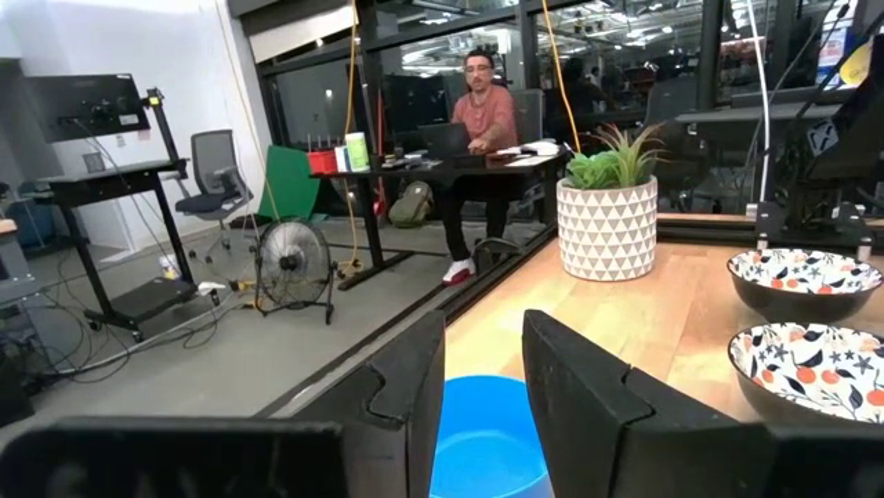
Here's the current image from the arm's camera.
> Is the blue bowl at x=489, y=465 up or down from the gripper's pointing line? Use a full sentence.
For pointing at the blue bowl at x=489, y=465, the required vertical shift in the gripper's own frame is down.
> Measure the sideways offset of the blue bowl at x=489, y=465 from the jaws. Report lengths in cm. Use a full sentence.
Laterally, the blue bowl at x=489, y=465 lies away from the gripper tips by 2.2 centimetres right.
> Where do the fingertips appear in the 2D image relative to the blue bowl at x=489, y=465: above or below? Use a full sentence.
The fingertips appear above the blue bowl at x=489, y=465 in the 2D image.
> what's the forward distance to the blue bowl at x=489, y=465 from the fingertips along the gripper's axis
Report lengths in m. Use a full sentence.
In the gripper's forward direction, the gap from the tips to the blue bowl at x=489, y=465 measures 0.159 metres.
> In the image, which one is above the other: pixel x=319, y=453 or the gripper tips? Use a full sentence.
The gripper tips appear above pixel x=319, y=453 in the image.
